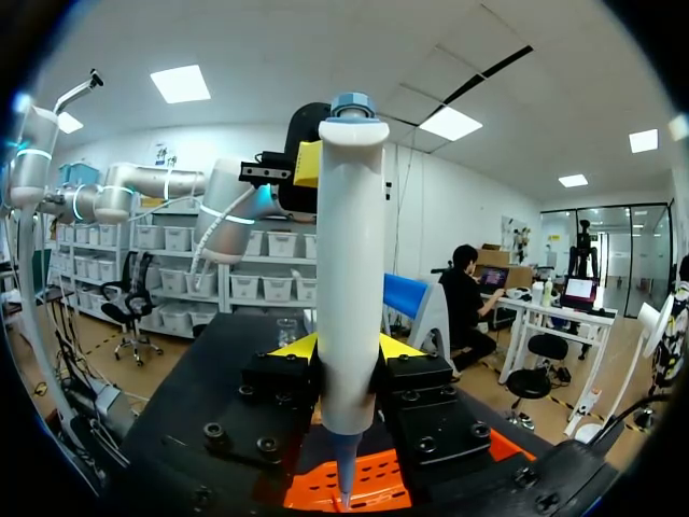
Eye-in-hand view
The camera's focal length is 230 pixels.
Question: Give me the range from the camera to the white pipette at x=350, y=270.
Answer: 3.1 inches

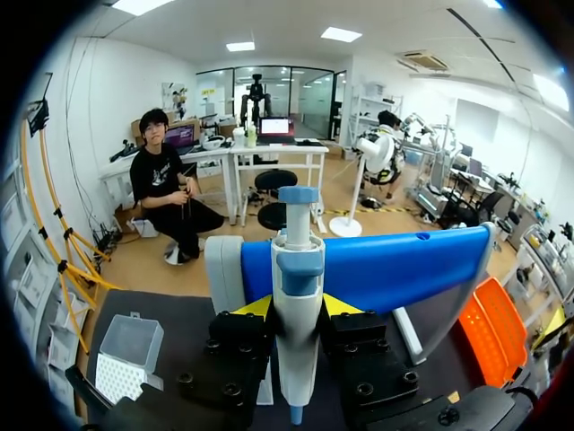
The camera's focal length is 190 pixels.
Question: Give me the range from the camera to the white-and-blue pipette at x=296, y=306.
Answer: 3.2 inches

